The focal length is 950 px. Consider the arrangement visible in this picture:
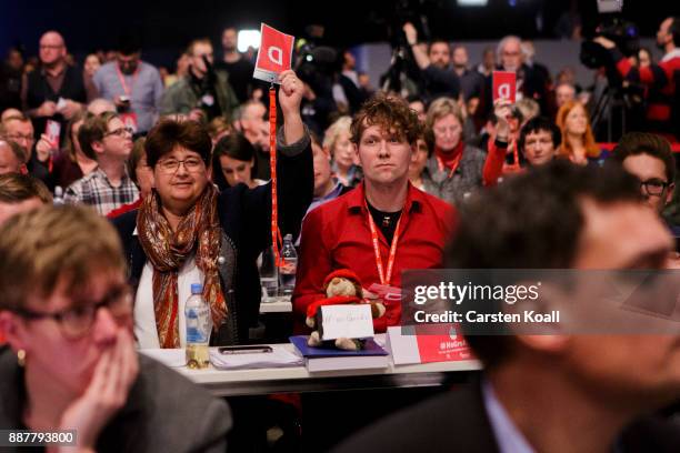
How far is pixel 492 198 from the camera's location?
1.22 m

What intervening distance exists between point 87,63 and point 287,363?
308 inches

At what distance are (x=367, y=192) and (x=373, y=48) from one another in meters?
9.94

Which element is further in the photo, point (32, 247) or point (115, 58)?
point (115, 58)

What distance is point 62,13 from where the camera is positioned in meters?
13.6

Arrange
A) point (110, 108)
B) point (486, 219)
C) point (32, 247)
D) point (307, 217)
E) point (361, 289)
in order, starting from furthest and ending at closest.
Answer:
point (110, 108), point (307, 217), point (361, 289), point (32, 247), point (486, 219)

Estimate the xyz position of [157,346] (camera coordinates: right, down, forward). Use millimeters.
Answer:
(-617, 407, 3193)

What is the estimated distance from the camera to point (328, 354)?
281 centimetres

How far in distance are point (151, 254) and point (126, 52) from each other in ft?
17.4

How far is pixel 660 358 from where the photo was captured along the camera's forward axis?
4.02 ft

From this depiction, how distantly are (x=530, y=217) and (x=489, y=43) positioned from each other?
12.1 m

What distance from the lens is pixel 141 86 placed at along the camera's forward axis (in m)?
8.25

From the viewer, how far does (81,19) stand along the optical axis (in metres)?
13.6

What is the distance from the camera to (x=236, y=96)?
879 cm

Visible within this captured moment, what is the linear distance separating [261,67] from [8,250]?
6.49ft

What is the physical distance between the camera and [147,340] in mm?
3203

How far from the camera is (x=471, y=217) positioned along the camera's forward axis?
1.21 m

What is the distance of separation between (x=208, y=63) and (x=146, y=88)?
0.60m

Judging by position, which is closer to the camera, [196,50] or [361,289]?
[361,289]

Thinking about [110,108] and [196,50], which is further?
[196,50]

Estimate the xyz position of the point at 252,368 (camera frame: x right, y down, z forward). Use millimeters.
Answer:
(-260, 423, 2822)

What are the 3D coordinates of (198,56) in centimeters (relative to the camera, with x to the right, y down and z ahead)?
(-125, -151, 838)

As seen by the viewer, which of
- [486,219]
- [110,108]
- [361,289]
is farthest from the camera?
[110,108]
